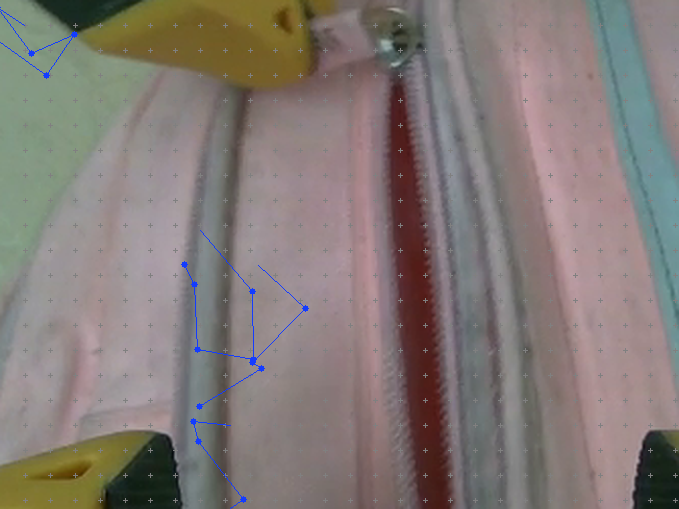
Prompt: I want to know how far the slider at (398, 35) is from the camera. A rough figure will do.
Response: 15cm

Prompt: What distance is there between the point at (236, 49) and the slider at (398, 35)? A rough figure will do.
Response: 3cm

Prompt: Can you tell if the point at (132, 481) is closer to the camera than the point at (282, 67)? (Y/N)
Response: Y

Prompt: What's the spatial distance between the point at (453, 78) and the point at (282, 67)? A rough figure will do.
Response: 3cm

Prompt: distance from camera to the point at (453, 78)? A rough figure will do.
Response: 14cm

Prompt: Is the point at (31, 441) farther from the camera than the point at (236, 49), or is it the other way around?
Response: the point at (31, 441)

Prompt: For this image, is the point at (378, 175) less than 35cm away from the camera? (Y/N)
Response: Y

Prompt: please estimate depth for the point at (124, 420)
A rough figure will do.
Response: 17cm

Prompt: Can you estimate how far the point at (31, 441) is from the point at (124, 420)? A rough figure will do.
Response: 3cm

